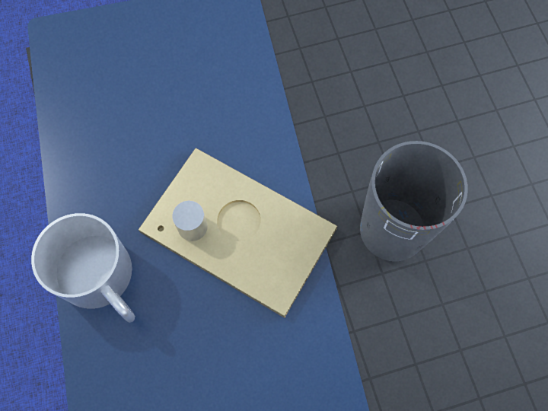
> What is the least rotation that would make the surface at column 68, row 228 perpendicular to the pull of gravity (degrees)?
88°.
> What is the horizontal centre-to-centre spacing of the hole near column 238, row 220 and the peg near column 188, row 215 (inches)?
2 inches.
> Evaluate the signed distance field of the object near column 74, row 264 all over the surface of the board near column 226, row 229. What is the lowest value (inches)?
1 inch.
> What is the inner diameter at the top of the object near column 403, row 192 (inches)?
3 inches.
